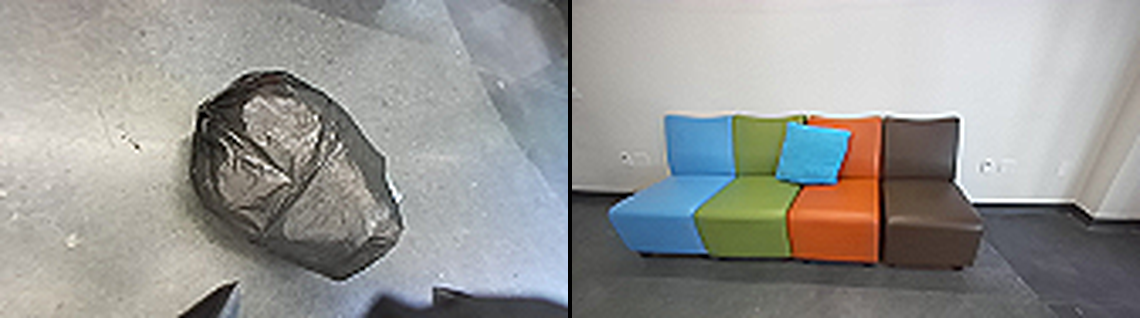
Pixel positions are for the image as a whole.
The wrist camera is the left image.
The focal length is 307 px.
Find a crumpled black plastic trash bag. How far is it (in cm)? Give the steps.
Pixel: (295, 173)
Edge pixels: (201, 106), (399, 243)
Apparent size = √((399 − 201)² + (243 − 106)²) = 241 px
Actual size ≈ 36.6 cm
Distance from the camera = focal length × actual size ÷ apparent size = 307 × 36.6 ÷ 241 = 46.6 cm
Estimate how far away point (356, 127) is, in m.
0.507
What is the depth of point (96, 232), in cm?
49.3
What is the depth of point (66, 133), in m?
0.513
